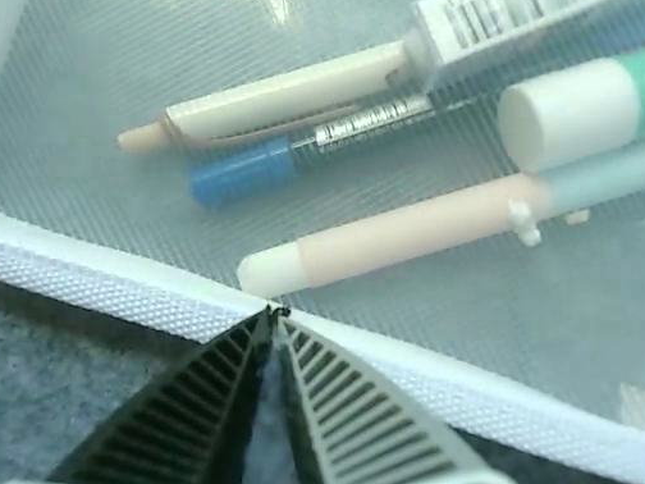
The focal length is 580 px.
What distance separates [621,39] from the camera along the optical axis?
0.155m

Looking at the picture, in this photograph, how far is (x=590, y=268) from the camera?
148mm

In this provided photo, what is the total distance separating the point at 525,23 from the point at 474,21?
0.52 inches

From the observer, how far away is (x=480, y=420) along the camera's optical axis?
139mm

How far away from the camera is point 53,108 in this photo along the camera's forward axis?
0.145 meters

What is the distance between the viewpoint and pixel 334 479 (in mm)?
86

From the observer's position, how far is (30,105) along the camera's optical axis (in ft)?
0.475

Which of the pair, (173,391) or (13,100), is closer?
(173,391)

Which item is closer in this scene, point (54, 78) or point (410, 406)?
point (410, 406)

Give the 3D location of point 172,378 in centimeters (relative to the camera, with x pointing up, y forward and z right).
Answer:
(-2.5, 10.6, -2.8)

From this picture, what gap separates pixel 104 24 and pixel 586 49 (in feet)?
0.414

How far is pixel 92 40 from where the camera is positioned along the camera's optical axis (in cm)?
14.8

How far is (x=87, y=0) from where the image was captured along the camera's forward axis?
0.149 metres

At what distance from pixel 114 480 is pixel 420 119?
0.107 m

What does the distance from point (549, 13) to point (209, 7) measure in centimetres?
8.8

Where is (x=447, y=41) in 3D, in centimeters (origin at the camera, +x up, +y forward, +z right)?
(5.1, 14.8, 3.2)

